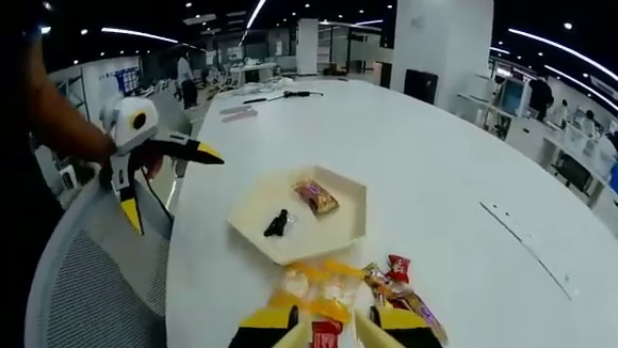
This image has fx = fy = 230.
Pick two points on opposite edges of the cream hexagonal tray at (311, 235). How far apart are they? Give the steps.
True size: about 20.6 cm
Edge pixels: (238, 230), (366, 196)
Size in the image = sqrt((366 - 238)^2 + (230 - 196)^2) = 132 px
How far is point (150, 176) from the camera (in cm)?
27.5
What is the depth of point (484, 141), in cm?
72.9
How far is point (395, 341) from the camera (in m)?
0.070
